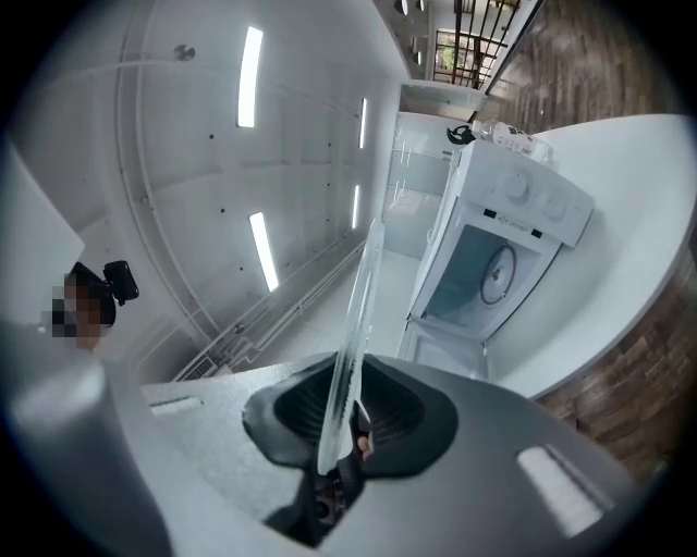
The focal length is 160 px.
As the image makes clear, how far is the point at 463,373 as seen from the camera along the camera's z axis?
305mm

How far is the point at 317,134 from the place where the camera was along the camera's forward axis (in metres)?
2.972

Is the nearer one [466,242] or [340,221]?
[466,242]

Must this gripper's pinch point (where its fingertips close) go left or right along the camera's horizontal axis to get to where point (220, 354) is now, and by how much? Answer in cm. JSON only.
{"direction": "left", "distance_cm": 210.5}

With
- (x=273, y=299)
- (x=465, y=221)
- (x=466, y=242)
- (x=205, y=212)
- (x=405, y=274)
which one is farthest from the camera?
(x=405, y=274)

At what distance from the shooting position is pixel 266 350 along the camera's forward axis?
112.52 inches

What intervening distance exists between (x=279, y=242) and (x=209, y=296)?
1.720 metres

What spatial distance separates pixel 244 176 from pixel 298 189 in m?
1.334

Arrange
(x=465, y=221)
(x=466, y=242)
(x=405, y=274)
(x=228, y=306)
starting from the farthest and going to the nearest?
(x=405, y=274)
(x=228, y=306)
(x=466, y=242)
(x=465, y=221)

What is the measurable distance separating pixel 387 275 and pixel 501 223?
4.567 meters

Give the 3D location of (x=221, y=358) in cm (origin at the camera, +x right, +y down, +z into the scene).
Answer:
(-206.8, 133.0, 202.9)

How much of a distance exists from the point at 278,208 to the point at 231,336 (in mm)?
2503

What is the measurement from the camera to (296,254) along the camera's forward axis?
12.941 ft

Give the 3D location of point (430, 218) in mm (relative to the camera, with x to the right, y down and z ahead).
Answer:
(2335, -1688, 4481)

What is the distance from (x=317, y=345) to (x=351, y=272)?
2.398m

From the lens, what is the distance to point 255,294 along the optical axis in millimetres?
3069

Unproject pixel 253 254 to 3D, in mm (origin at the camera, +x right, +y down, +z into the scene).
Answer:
(-1828, -382, 2753)

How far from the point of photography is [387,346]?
3.025 meters

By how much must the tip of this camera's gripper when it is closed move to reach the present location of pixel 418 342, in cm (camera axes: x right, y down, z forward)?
(17.1, 11.3, 26.5)

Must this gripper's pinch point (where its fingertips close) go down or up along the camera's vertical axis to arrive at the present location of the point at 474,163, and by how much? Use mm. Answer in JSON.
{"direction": "up", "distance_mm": 205}

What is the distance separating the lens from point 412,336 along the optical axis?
0.380 meters

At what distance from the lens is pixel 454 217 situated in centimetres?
24.6

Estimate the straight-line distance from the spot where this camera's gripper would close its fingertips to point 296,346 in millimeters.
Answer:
3364

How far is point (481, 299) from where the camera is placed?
411 millimetres

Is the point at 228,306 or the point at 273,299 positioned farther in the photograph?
the point at 273,299

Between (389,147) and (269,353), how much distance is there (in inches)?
230.98

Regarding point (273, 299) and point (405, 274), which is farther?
point (405, 274)
